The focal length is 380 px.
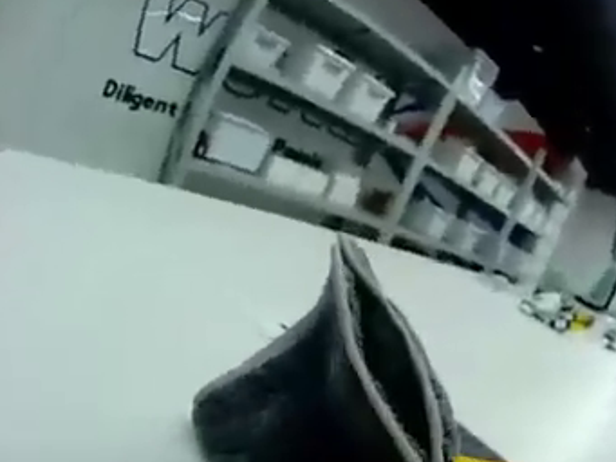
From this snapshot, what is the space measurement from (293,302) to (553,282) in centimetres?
577.8

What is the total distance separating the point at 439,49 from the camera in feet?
10.17

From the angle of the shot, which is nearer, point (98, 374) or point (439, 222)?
point (98, 374)

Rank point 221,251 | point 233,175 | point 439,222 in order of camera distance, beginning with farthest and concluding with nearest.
point 439,222, point 233,175, point 221,251

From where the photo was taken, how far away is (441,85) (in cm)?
244.4

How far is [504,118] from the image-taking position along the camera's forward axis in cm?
377.9

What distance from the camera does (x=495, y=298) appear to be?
43.54 inches

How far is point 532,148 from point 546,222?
3.519 feet

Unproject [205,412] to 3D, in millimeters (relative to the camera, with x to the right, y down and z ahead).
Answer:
(-56, 86, 173)

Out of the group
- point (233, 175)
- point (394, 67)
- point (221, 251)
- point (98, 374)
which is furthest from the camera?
point (394, 67)

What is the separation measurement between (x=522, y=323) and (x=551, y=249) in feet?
15.44

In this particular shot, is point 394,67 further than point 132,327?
Yes

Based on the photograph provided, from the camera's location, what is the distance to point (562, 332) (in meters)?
0.99

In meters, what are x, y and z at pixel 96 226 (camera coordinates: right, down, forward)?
(-0.288, -0.017, 0.461)

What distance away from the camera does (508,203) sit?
3.30 m

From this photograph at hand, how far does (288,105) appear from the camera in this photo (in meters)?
2.65

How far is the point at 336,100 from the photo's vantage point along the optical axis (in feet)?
7.23

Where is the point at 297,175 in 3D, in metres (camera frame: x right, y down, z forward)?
(-0.079, -0.355, 2.488)

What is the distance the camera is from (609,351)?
3.214ft

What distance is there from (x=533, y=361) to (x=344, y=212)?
79.83 inches

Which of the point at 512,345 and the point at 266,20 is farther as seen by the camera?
the point at 266,20

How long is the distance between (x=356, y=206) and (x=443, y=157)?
2.642 ft

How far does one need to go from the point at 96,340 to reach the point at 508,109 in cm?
445.9
